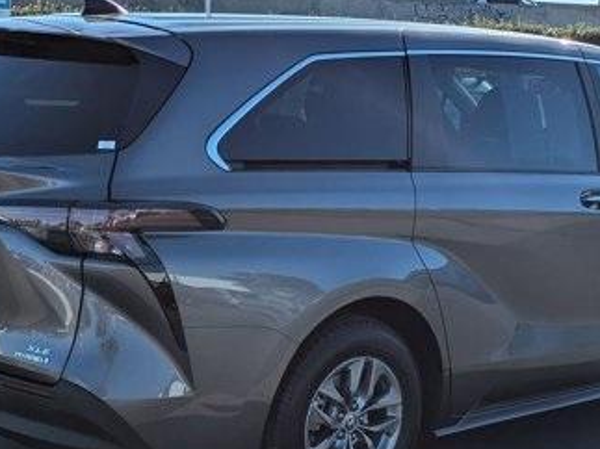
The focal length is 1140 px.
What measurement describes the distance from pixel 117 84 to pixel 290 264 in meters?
0.80

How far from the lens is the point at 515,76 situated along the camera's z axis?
4633mm

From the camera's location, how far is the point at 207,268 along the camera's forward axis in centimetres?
354

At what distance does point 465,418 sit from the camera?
444 centimetres

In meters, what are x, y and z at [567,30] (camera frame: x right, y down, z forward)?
(7.07, -5.13, 30.21)

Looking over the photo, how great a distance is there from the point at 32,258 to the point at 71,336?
27cm

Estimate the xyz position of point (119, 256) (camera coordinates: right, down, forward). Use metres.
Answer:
(-0.54, 0.10, 3.45)

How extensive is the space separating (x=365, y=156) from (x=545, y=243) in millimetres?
921

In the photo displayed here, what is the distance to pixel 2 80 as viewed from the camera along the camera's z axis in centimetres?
403

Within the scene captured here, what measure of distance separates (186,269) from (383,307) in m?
0.86

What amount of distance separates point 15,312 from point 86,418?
0.40 metres

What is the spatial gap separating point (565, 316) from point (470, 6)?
41.5 metres

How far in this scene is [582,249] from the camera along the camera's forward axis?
465 centimetres

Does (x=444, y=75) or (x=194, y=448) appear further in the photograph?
(x=444, y=75)

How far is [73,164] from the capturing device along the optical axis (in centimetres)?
355

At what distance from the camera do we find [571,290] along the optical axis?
15.2ft

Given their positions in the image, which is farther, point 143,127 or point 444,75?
point 444,75

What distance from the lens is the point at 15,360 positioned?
3.58m

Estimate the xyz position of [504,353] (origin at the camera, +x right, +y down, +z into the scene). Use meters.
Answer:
(0.80, 0.50, 4.43)

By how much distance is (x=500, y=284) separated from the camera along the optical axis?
14.3 ft
